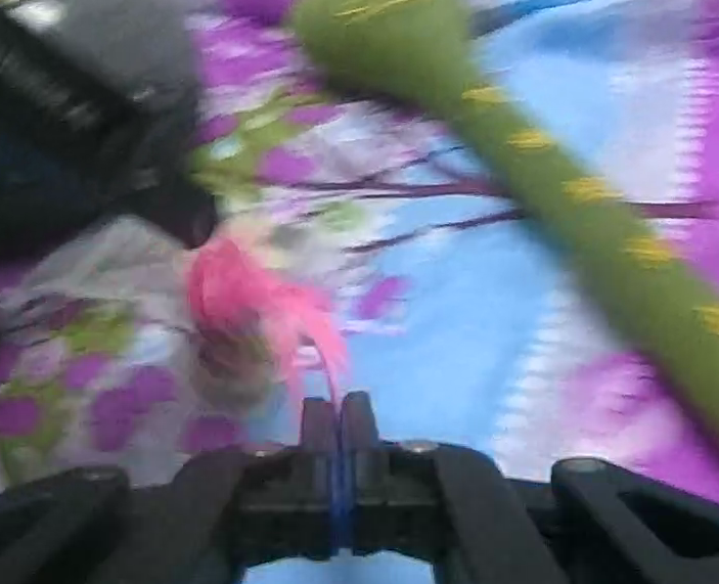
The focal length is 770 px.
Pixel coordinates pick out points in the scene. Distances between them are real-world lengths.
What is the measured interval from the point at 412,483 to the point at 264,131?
0.979 feet

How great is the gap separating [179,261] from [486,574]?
25.5cm

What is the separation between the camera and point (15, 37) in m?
0.15

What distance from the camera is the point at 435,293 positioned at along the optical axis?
298 millimetres

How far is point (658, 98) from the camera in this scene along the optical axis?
36.1 cm

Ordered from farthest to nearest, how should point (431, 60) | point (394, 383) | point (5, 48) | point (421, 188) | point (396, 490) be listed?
point (431, 60) > point (421, 188) > point (394, 383) > point (5, 48) > point (396, 490)

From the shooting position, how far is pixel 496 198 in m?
0.33

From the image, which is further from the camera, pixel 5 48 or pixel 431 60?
pixel 431 60

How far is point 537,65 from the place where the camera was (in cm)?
39.3

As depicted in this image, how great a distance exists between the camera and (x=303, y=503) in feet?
0.34

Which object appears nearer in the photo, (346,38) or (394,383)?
(394,383)

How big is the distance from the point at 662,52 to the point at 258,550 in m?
0.37

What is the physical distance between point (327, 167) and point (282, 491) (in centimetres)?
26.6

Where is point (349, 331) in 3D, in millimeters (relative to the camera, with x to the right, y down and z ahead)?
(-4, 15, 287)

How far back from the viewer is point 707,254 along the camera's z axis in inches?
10.99

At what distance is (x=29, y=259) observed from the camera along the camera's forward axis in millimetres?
321

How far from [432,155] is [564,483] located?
0.27 m

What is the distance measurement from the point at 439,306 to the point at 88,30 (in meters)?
0.20

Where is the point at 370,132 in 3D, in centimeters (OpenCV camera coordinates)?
(0.6, -8.0, 37.6)

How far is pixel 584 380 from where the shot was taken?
25.1cm

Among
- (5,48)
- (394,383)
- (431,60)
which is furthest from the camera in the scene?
(431,60)

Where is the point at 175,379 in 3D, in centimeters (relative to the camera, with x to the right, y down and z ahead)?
(-6.6, 3.2, 26.8)

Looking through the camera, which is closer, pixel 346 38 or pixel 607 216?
pixel 607 216
